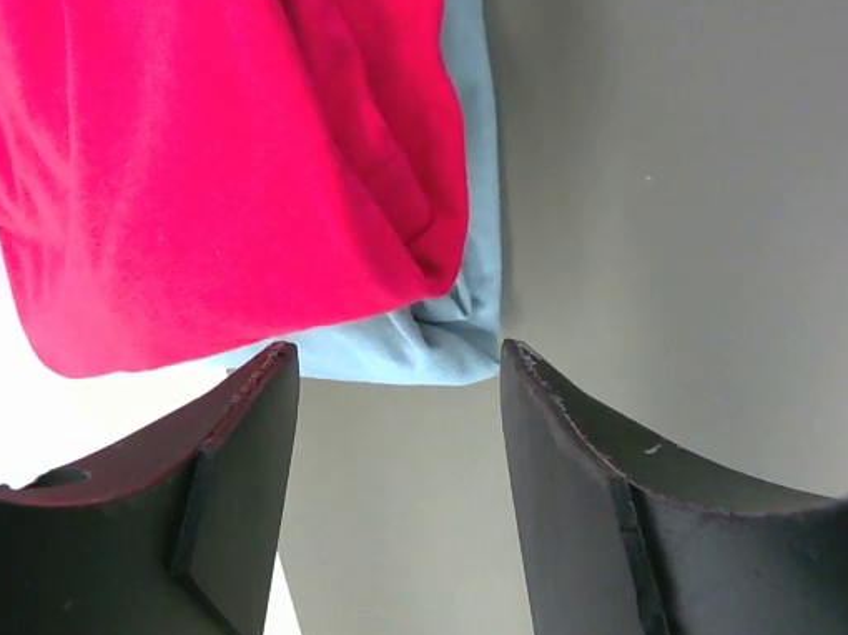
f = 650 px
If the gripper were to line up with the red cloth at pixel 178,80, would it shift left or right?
left
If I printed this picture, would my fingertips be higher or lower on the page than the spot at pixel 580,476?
In the picture, the fingertips appear higher than the spot at pixel 580,476.
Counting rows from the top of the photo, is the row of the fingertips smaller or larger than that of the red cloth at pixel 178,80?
The row number is larger for the fingertips.
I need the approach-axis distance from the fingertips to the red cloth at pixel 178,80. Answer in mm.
About 73 mm along the axis.
